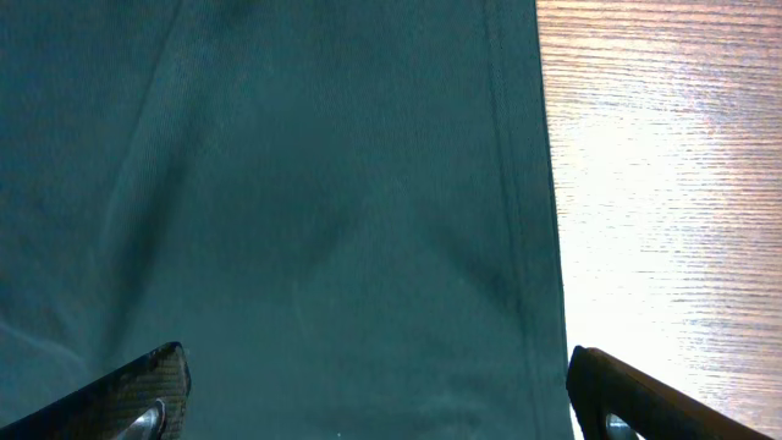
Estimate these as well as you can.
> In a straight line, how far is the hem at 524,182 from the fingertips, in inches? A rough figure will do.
5
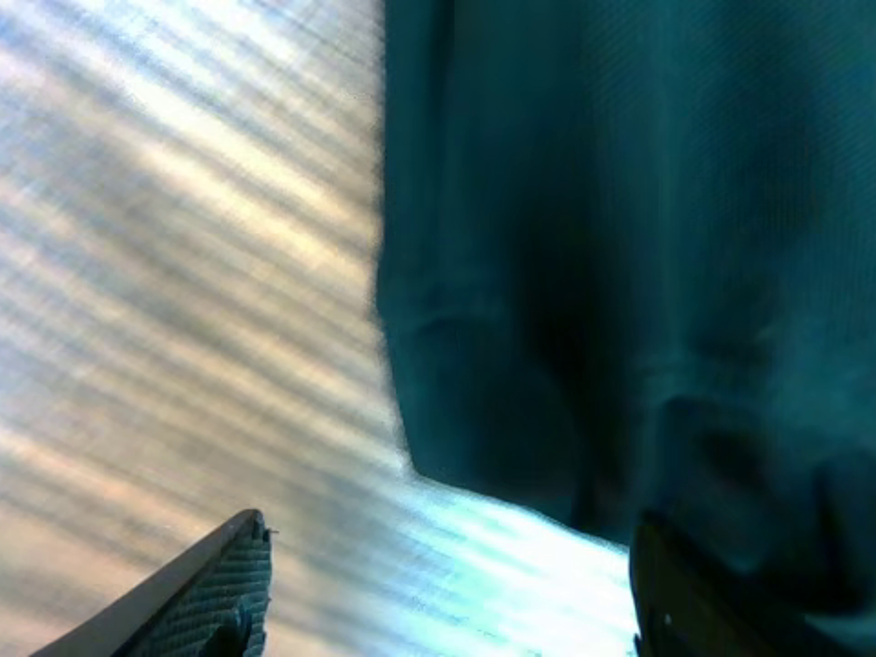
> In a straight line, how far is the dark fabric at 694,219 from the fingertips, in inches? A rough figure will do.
3
